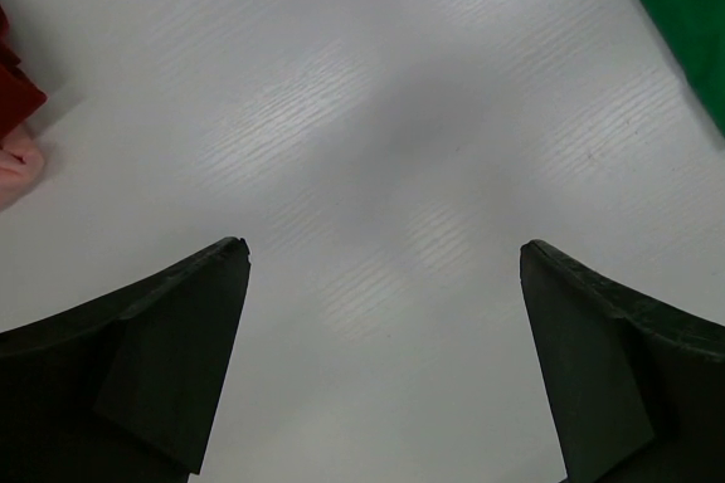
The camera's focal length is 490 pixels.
### Which direction and how far sideways to align the fingertips with the red cloth located at (20, 97)?
Left 0.181 m.

### What's the forward offset of the red cloth located at (20, 97) from the fingertips along the tool axis?
0.105 m.

